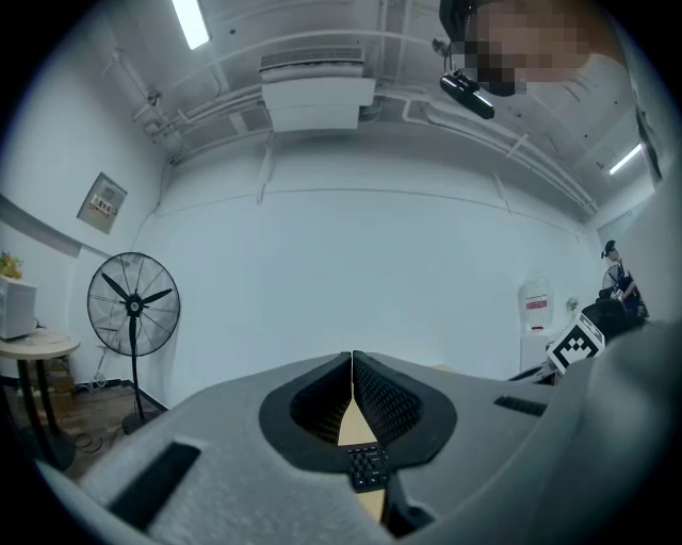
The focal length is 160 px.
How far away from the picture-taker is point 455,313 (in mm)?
988

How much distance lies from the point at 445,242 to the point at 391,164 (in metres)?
0.911

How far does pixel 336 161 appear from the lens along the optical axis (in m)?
1.361

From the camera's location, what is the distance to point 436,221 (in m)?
1.187

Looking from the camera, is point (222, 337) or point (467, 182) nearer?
point (222, 337)

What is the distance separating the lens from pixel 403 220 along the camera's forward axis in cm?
117.7

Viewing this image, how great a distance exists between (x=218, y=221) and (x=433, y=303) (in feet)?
6.011

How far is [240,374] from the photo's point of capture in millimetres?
856

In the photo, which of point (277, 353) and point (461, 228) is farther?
point (461, 228)

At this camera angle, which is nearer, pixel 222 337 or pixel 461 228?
pixel 222 337

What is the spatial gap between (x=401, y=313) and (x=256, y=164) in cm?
191.5

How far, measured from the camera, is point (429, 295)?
3.353 feet

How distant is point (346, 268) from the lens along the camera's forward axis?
106.5 centimetres

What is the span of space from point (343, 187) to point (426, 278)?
3.195ft

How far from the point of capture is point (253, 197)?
1.233m

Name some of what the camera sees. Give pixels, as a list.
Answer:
- keyboard [367, 466]

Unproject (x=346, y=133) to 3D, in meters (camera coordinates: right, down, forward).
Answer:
(0.025, -1.598, 1.511)

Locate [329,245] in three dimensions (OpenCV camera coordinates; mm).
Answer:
(-104, -188, 1109)
